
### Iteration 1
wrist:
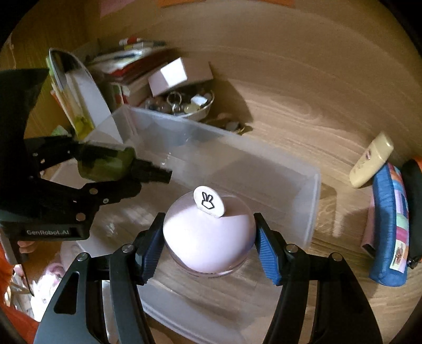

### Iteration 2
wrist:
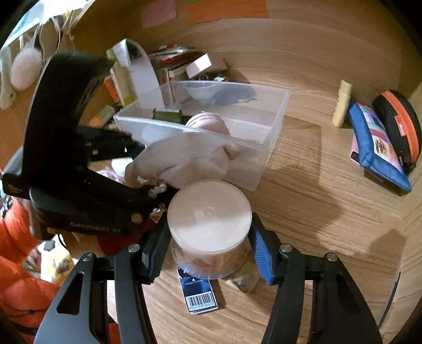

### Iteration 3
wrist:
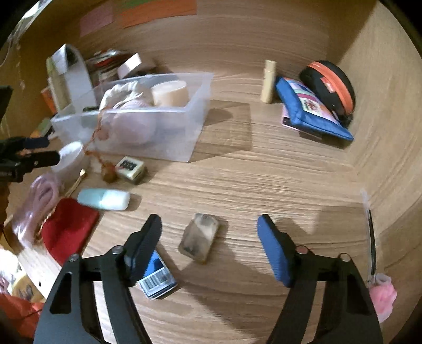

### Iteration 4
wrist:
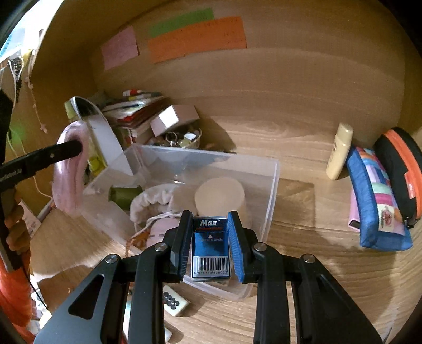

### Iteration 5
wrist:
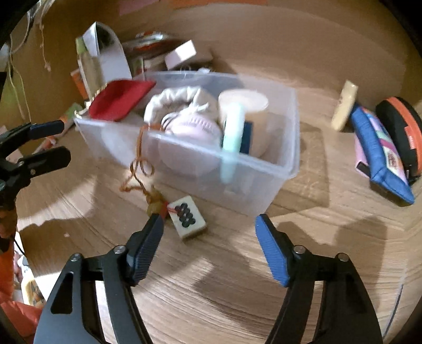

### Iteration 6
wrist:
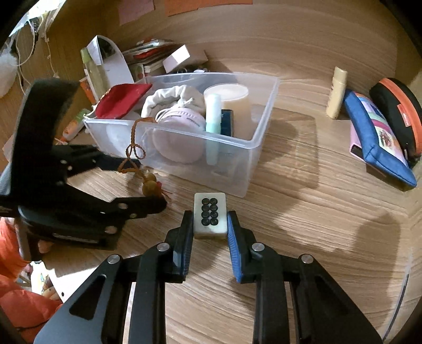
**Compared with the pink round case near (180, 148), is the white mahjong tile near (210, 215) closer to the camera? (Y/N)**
Y.

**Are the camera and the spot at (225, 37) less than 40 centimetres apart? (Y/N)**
Y.

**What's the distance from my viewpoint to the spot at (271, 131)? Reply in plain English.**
Looks like 22.0 centimetres.

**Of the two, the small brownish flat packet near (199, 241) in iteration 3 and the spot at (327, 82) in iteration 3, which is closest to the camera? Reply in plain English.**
It looks like the small brownish flat packet near (199, 241) in iteration 3 is nearer.

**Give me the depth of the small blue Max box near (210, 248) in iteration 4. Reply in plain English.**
It's roughly 10.1 centimetres from the lens.

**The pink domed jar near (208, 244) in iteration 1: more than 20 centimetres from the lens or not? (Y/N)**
N.

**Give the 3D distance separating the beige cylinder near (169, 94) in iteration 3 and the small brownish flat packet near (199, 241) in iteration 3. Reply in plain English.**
About 18.0 centimetres apart.

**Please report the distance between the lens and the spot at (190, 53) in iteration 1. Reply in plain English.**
Close to 20.8 centimetres.

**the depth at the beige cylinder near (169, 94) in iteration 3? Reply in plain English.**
Close to 19.3 centimetres.

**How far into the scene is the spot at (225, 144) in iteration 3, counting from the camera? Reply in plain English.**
I'd estimate 22.0 centimetres.

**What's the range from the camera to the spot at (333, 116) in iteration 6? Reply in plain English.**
It's roughly 22.5 centimetres from the lens.

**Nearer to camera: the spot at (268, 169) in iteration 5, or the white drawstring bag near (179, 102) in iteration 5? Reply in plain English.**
That would be the spot at (268, 169) in iteration 5.

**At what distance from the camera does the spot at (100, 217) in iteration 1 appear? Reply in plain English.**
18.0 centimetres, roughly.

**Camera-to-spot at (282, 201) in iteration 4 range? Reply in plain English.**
The spot at (282, 201) in iteration 4 sits about 22.6 centimetres away.

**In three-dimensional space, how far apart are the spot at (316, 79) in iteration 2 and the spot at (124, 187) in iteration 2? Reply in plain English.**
About 38.7 centimetres apart.

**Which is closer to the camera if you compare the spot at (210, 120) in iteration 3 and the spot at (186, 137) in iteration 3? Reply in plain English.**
The spot at (186, 137) in iteration 3 is closest.

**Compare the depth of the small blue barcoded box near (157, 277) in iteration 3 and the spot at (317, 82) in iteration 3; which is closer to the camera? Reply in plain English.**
The small blue barcoded box near (157, 277) in iteration 3 is closer.

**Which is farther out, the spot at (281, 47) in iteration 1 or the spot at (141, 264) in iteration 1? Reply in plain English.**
The spot at (281, 47) in iteration 1 is farther.

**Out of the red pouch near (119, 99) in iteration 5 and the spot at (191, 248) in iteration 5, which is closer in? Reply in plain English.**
the spot at (191, 248) in iteration 5

